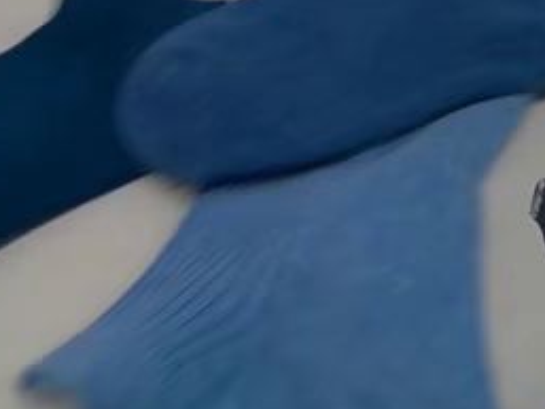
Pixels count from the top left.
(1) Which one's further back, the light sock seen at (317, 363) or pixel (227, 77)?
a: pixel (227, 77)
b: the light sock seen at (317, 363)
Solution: a
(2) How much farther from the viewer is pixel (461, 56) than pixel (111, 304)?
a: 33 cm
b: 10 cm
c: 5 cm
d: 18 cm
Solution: c
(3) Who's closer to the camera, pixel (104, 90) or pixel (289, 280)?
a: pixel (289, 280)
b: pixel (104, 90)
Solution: a
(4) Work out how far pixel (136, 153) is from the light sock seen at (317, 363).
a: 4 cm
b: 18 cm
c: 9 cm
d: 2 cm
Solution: c
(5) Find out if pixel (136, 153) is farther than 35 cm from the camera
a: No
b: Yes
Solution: a
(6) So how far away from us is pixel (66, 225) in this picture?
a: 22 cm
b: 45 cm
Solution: a
